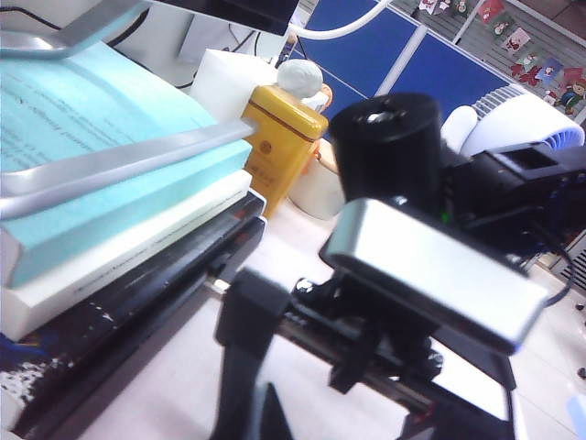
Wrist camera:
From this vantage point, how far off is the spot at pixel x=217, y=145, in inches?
13.4 in
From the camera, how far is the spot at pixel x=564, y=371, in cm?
250.5 cm
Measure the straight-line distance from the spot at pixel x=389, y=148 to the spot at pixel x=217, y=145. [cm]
17.7 cm
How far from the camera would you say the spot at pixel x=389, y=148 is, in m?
0.205 m
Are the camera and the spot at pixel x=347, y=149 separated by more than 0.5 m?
no
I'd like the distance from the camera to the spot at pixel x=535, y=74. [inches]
153.7 in
